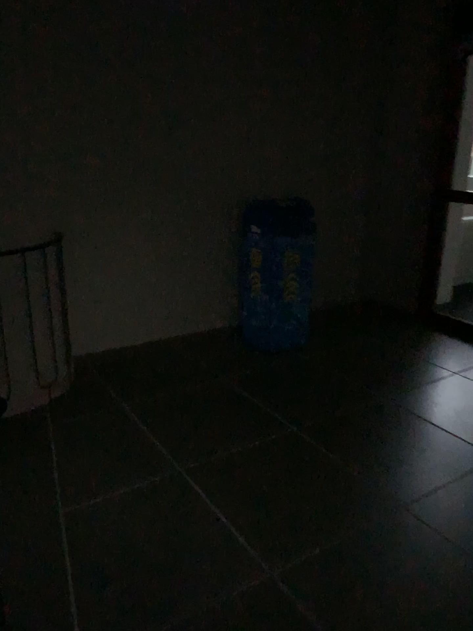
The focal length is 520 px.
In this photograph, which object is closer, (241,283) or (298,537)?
(298,537)

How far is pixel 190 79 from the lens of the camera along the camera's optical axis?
11.2 feet

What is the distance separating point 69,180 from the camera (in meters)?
3.19

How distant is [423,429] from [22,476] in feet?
6.64

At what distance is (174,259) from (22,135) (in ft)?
4.08

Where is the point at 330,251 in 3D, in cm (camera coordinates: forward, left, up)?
(444, -80, 48)

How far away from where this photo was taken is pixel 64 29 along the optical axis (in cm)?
296

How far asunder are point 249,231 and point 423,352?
5.10ft

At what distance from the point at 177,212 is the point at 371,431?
1.93 m

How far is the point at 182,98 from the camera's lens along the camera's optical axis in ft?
11.2

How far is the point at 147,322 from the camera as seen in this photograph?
3746 mm

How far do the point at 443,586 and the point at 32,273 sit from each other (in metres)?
2.70

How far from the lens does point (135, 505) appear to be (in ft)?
7.19

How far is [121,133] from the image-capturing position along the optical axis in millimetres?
3273

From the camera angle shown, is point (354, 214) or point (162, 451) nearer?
point (162, 451)

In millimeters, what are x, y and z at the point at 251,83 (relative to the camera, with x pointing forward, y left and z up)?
(3650, -110, 1564)

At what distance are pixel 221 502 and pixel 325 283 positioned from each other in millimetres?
2638

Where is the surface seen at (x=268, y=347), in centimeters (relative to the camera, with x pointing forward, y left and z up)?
(378, -24, -28)

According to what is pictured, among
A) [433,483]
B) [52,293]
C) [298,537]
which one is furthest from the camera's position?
[52,293]

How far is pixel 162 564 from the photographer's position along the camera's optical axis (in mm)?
1892

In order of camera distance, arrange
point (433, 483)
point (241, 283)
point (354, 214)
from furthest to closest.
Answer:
point (354, 214) > point (241, 283) > point (433, 483)

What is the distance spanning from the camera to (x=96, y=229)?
3.36m

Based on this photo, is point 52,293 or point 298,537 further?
point 52,293
